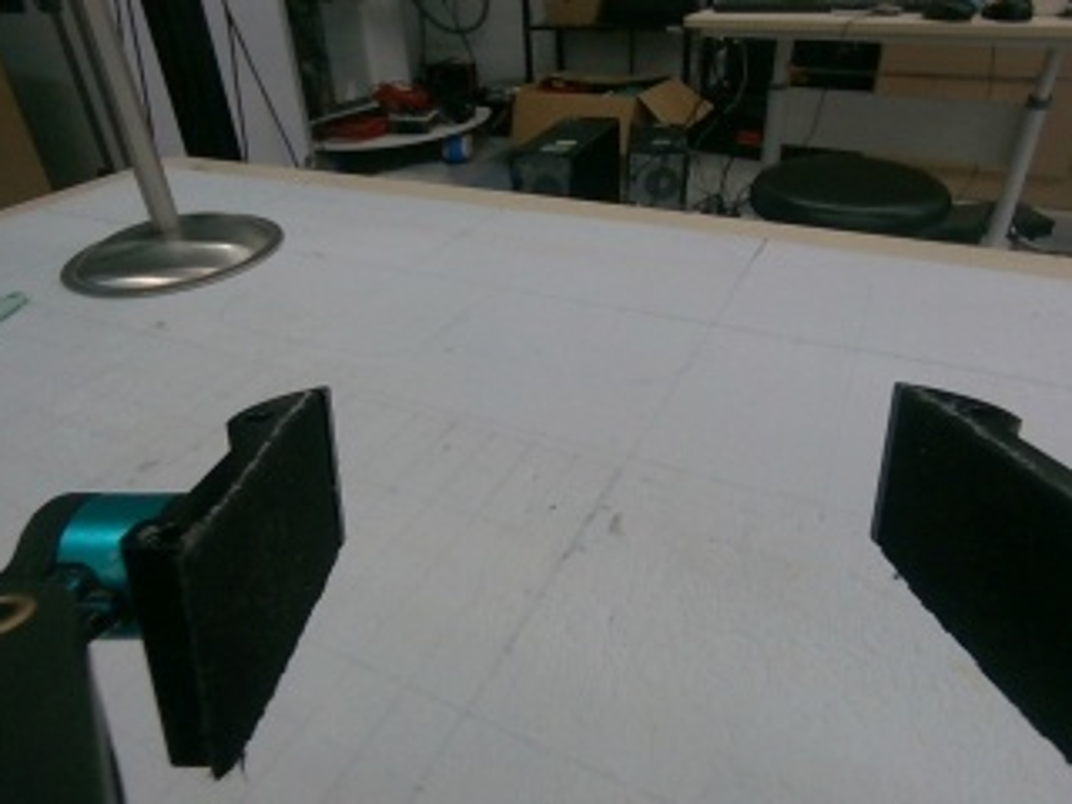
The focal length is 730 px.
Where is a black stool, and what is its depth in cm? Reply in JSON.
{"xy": [835, 192], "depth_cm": 117.5}
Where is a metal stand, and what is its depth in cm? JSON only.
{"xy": [175, 252], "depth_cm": 49.2}
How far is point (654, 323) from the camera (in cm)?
39.3
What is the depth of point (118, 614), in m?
0.07
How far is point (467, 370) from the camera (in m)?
0.36
